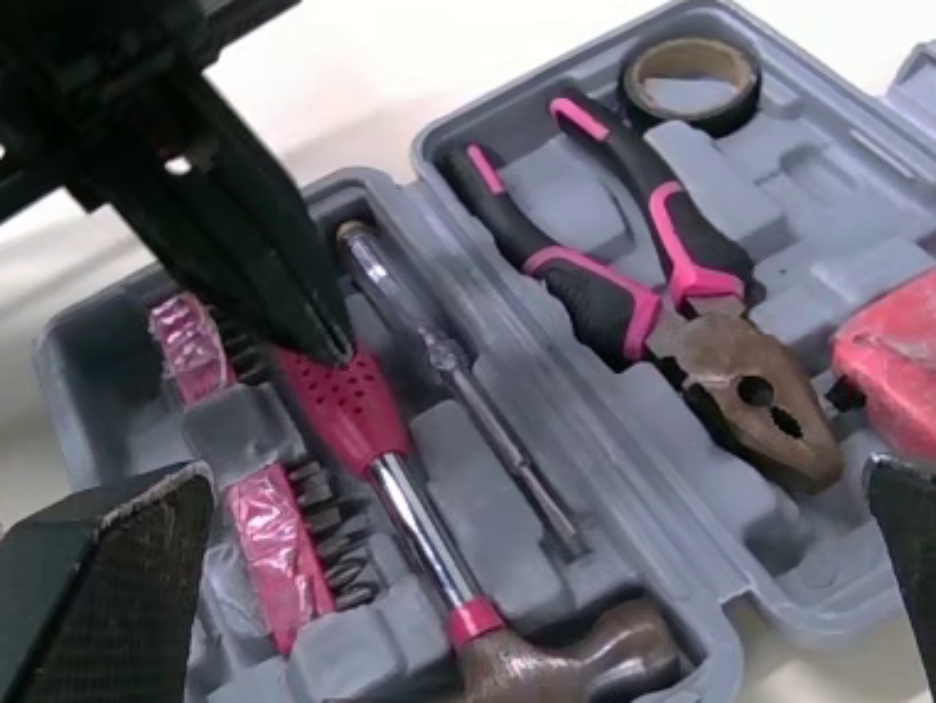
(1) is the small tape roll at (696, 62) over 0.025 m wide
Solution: Yep.
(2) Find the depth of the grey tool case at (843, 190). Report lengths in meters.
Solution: 0.271 m.
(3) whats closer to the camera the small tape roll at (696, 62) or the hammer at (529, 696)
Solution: The hammer.
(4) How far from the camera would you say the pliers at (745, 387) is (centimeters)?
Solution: 23.6 cm.
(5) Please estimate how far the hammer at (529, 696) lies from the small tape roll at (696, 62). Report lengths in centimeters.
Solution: 21.7 cm.
